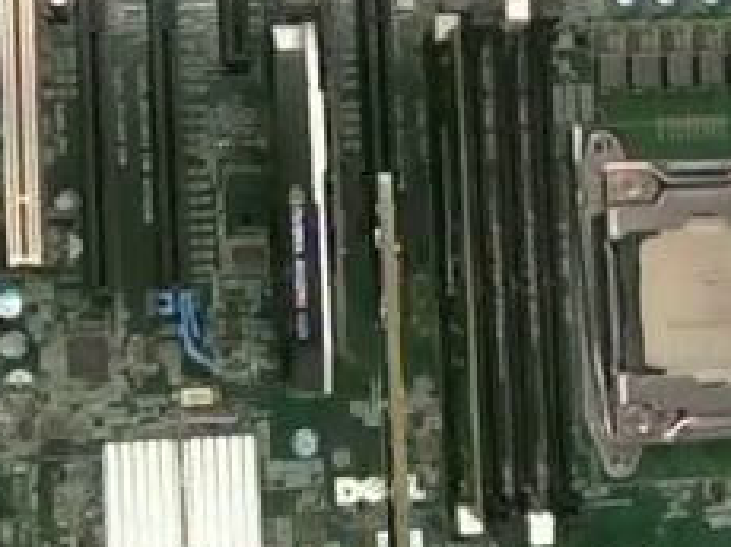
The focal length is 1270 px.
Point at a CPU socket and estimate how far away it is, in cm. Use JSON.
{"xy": [700, 249], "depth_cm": 37.3}
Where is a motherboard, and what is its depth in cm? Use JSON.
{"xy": [446, 230], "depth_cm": 36.8}
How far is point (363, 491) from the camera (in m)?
0.367
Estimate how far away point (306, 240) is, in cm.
29.9
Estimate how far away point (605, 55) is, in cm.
37.5
